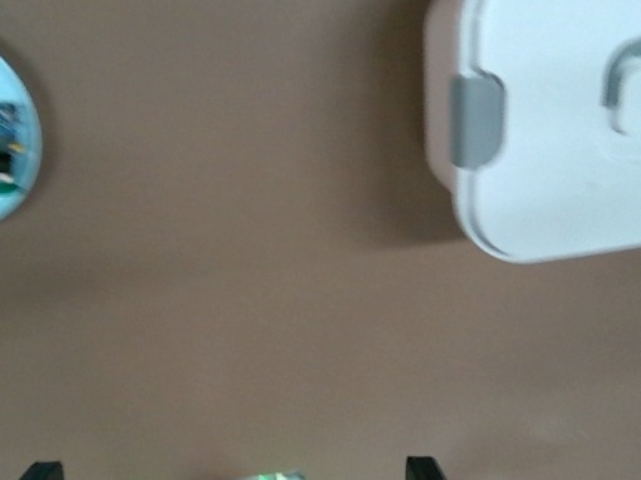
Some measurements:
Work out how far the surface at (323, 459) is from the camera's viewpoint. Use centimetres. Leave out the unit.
68.7
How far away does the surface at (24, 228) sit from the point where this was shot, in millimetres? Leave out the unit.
520
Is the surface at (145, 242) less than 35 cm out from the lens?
Nope
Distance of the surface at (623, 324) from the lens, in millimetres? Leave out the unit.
703
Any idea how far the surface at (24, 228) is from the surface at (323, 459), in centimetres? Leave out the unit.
42.7
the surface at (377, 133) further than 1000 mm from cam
Nope
